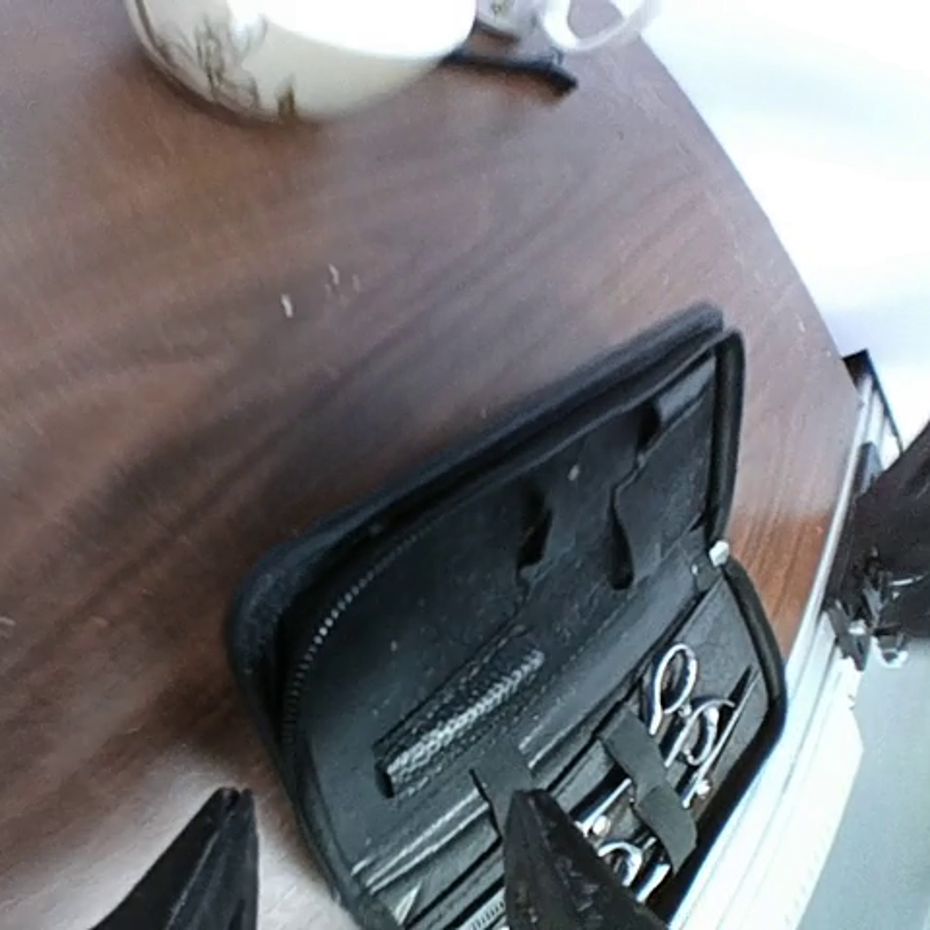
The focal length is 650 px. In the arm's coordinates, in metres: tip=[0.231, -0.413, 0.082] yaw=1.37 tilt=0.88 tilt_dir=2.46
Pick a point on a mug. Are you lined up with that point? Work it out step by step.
Mug: at (270, 59)
Going straight down, the gripper lands at: (297, 792)
Offset right in the image ≈ -0.027 m
Offset up in the image ≈ 0.174 m
Image right, in the arm's axes = (cos(yaw), sin(yaw)) = (cos(1.37), sin(1.37)) = (0.199, 0.980)
Image up, in the arm's axes = (-sin(yaw), cos(yaw)) = (-0.980, 0.199)
Move = offset right × image right + offset up × image up = -0.027 × (0.199, 0.980) + 0.174 × (-0.980, 0.199) = (-0.176, 0.008) m
Target = tip + move = (0.231, -0.413) + (-0.176, 0.008) = (0.055, -0.405) m
Length of the move = √((-0.176)² + 0.008²) = 0.176 m
Lined up (within 0.02 m)? 0.176 ≥ 0.02, so no
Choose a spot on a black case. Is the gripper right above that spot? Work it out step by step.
Black case: at (438, 653)
Going straight down, the gripper lands at: (297, 792)
Offset right in the image ≈ 0.033 m
Offset up in the image ≈ 0.030 m
Image right, in the arm's axes = (cos(yaw), sin(yaw)) = (cos(1.37), sin(1.37)) = (0.199, 0.980)
Image up, in the arm's axes = (-sin(yaw), cos(yaw)) = (-0.980, 0.199)
Move = offset right × image right + offset up × image up = 0.033 × (0.199, 0.980) + 0.030 × (-0.980, 0.199) = (-0.023, 0.038) m
Target = tip + move = (0.231, -0.413) + (-0.023, 0.038) = (0.208, -0.375) m
Length of the move = √((-0.023)² + 0.038²) = 0.044 m
Lined up (within 0.02 m)? 0.044 ≥ 0.02, so no
